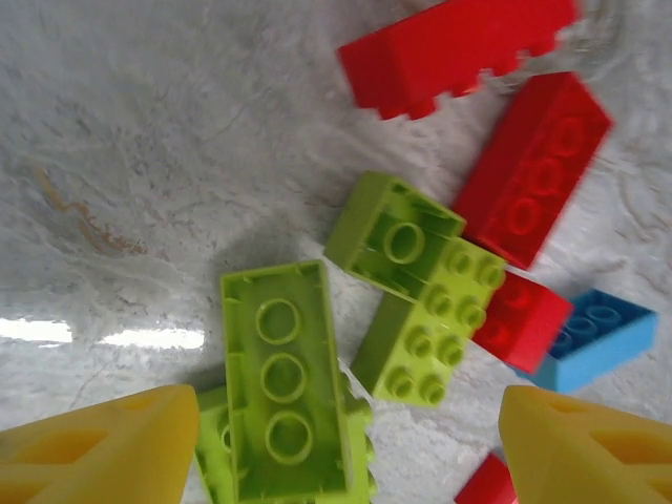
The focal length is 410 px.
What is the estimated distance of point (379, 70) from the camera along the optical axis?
0.109 m

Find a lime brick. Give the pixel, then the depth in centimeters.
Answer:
[284, 389], 11.8 centimeters

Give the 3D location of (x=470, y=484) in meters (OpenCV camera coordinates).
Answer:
(0.067, 0.120, 0.211)

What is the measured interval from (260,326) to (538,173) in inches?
4.20

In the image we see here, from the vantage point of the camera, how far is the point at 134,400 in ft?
0.264

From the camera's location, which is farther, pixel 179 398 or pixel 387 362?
pixel 387 362

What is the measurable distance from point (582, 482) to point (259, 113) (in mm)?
113

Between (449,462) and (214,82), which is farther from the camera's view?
(449,462)

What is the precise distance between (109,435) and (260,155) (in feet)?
0.274

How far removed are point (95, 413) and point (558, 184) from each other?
0.507ft

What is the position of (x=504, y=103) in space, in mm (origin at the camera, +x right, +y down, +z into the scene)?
(62, -57, 156)

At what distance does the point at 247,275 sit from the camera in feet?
0.403

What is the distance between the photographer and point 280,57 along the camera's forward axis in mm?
119

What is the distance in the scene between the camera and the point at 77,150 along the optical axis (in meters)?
0.105

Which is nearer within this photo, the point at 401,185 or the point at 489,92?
the point at 401,185

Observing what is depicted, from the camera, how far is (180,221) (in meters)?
0.120

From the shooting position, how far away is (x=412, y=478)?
0.638 ft

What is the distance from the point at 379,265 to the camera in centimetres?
13.1
